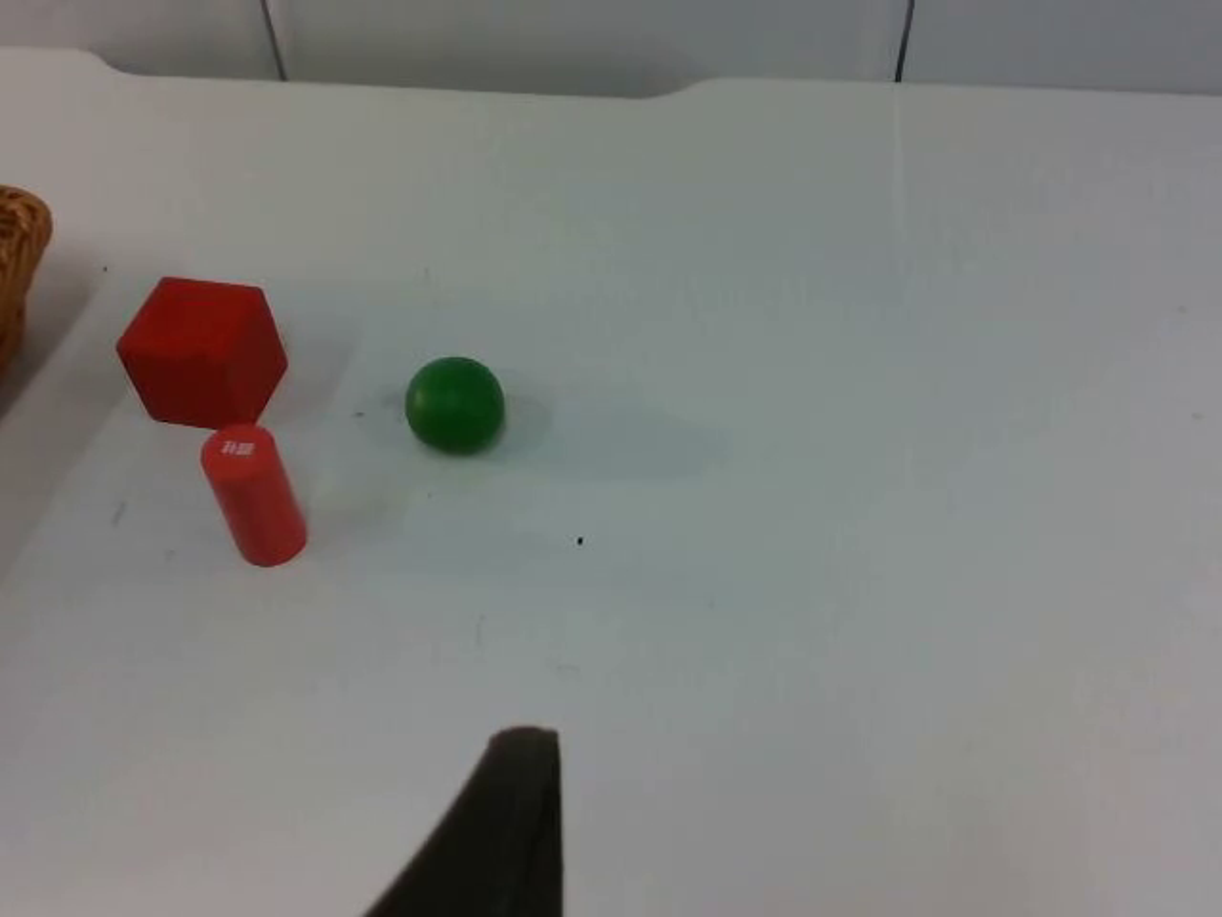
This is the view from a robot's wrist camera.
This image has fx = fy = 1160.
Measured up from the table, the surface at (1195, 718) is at zero millimetres.
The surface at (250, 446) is sixty millimetres above the table.
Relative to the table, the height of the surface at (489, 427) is nineteen millimetres.
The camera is three hundred eighty-eight millimetres above the table.
